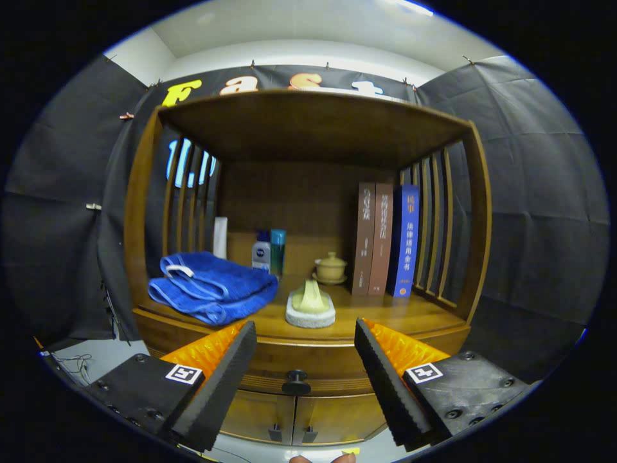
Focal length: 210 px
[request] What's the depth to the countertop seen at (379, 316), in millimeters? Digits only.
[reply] 304
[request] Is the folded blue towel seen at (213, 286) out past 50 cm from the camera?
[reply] No
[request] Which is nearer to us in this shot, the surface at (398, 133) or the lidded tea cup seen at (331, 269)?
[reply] surface at (398, 133)
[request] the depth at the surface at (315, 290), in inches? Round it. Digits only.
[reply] 12
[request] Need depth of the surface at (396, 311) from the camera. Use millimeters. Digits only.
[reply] 319
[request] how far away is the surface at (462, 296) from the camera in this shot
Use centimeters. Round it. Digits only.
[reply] 26
